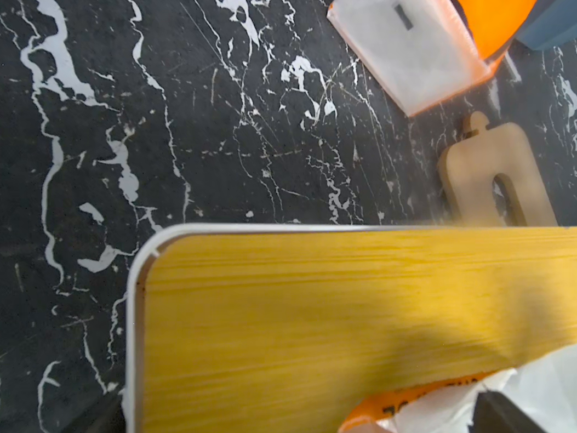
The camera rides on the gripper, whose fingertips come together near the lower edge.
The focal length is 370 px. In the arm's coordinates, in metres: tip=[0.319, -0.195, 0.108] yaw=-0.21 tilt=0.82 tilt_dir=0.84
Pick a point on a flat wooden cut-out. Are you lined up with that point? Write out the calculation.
Flat wooden cut-out: at (468, 168)
Where the gripper would land if it went straight down: (301, 409)
Error right in the image ≈ 0.188 m
Error up in the image ≈ 0.114 m
Image right, in the arm's axes = (cos(yaw), sin(yaw)) = (cos(-0.21), sin(-0.21)) = (0.978, -0.208)
Image up, in the arm's axes = (-sin(yaw), cos(yaw)) = (0.208, 0.978)
Move = error right × image right + error up × image up = 0.188 × (0.978, -0.208) + 0.114 × (0.208, 0.978) = (0.208, 0.072) m
Target = tip + move = (0.319, -0.195) + (0.208, 0.072) = (0.527, -0.123) m
Length of the move = √(0.208² + 0.072²) = 0.220 m
Lined up (within 0.02 m)? 0.220 ≥ 0.02, so no
